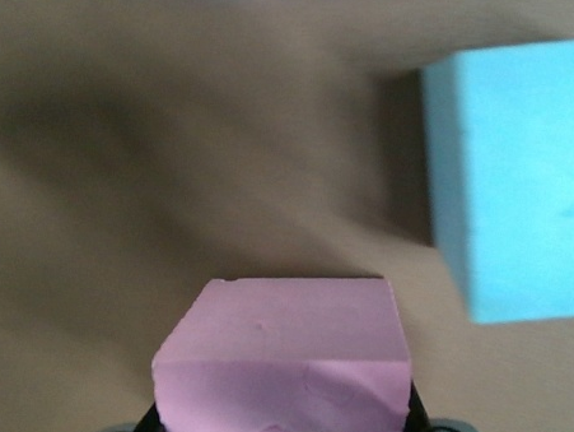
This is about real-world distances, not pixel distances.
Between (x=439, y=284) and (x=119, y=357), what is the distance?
0.121 meters

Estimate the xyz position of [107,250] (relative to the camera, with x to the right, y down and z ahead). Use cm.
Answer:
(-6.4, 1.2, 18.1)

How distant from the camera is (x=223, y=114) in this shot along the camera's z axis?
6.50 inches

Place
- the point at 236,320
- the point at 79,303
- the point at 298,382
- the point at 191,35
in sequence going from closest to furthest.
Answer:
1. the point at 298,382
2. the point at 236,320
3. the point at 191,35
4. the point at 79,303

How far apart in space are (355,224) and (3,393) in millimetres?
152

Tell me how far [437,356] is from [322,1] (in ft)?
0.416

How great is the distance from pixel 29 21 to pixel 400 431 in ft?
0.553

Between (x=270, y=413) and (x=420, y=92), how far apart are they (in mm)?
105

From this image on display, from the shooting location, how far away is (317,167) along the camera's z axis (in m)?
0.165

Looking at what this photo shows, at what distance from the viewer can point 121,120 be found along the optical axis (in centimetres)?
17.0

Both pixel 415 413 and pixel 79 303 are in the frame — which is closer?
pixel 415 413

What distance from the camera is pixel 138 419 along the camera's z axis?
194 millimetres

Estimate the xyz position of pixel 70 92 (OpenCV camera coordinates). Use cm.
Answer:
(-7.2, -4.2, 17.0)

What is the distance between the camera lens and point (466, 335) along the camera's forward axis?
171 millimetres

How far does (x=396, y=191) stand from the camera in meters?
0.163

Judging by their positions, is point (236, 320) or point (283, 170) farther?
point (283, 170)

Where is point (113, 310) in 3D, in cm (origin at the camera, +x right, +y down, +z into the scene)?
(-6.3, 3.4, 18.6)

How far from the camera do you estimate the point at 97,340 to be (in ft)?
0.620

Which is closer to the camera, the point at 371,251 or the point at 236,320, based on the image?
the point at 236,320

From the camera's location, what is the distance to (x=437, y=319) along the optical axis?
0.171 meters

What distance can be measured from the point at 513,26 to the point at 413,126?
4.4 centimetres

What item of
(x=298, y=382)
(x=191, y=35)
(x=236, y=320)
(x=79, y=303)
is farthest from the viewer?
(x=79, y=303)

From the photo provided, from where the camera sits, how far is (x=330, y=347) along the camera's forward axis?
120 mm
